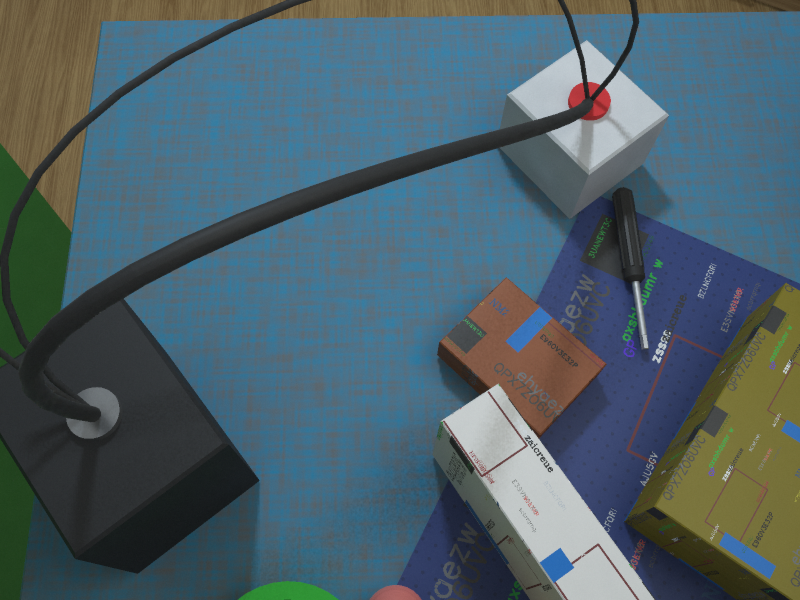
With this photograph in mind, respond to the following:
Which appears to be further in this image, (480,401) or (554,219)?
(554,219)

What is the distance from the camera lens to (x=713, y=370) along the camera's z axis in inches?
21.90

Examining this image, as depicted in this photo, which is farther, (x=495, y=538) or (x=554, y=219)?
(x=554, y=219)

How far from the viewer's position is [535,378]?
0.523m

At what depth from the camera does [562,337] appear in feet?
1.753

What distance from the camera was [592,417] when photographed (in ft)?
1.781

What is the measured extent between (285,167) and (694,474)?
35.9cm

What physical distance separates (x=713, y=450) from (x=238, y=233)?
1.073 ft

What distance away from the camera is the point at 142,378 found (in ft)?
1.430

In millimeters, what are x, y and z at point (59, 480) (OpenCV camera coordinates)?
(-174, 92, 415)

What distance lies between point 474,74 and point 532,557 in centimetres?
38.9

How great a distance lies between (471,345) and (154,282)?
0.759 feet

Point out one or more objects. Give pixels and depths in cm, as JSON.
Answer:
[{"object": "screwdriver", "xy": [631, 252], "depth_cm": 57.3}]

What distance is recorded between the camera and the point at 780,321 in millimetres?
500

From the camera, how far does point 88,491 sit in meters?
0.413

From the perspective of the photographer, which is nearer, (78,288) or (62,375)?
(62,375)

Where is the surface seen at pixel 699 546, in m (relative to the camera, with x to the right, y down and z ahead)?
(0.171, 0.141, 0.462)

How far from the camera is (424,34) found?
2.185ft
